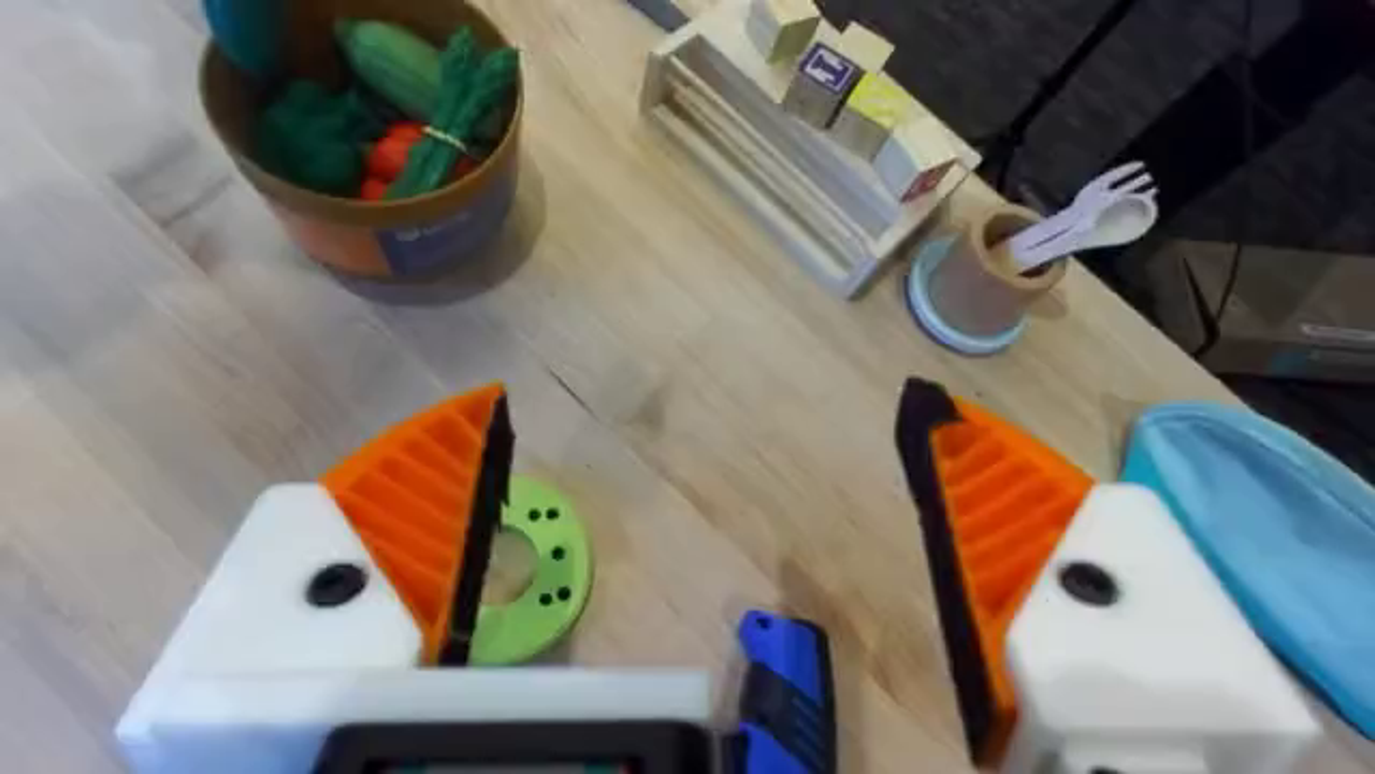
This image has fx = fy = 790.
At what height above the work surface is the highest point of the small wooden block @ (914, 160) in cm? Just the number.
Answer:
8.1
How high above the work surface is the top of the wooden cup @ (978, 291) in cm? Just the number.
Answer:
6.7
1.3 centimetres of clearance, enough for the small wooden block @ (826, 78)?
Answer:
no
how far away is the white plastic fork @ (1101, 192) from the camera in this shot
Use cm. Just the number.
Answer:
42.2
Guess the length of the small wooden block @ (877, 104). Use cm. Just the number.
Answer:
4.3
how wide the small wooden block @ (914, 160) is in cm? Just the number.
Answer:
4.3
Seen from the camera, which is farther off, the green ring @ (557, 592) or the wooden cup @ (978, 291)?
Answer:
wooden cup
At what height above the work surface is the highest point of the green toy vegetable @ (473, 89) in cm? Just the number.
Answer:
10.6
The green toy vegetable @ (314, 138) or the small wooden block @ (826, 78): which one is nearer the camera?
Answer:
green toy vegetable
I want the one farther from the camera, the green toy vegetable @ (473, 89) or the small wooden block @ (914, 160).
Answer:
small wooden block
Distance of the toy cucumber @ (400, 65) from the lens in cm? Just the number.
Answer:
38.9
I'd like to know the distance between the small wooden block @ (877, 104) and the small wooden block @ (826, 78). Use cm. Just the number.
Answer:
3.2
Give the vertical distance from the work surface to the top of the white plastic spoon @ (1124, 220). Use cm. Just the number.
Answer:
11.3
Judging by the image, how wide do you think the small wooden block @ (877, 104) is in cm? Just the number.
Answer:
3.0
